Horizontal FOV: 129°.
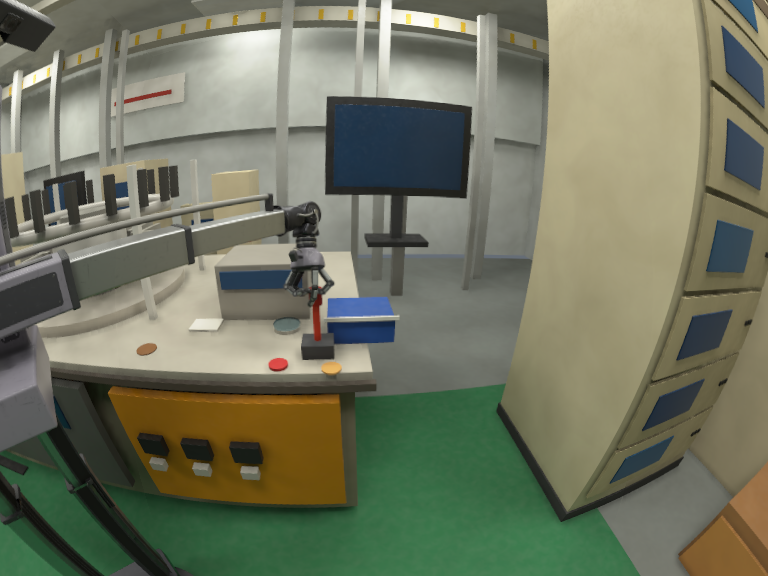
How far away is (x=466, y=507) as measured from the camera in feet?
4.386

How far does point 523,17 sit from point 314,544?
5477 millimetres

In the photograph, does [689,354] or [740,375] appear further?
[740,375]

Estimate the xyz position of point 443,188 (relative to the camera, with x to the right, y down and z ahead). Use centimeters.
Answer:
(43.2, -72.3, 239.1)

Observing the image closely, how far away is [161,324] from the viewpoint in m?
1.148

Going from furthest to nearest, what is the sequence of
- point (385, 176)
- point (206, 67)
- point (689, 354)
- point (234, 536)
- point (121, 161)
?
point (206, 67) → point (121, 161) → point (385, 176) → point (234, 536) → point (689, 354)

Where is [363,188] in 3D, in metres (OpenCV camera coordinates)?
(-0.143, -0.696, 2.323)

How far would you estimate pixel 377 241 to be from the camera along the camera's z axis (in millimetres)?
2398

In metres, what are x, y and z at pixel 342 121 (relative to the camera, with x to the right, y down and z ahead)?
(-0.281, -1.129, 2.122)

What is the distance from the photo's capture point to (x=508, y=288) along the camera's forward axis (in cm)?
404.8

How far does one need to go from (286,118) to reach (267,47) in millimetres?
1591

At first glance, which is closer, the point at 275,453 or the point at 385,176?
the point at 275,453

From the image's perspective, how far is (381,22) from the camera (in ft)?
9.867

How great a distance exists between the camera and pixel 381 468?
157.2 cm

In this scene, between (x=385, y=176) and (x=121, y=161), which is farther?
(x=121, y=161)

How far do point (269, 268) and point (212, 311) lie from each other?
35.7cm

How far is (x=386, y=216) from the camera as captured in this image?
5.029 m

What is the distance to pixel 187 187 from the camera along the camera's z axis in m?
4.403

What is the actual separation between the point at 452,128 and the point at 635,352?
191.7 centimetres

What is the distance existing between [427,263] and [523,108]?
2.873 m

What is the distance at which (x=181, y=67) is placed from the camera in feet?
11.650

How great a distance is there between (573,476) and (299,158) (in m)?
4.742

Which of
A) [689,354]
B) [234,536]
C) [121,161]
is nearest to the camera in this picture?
[689,354]
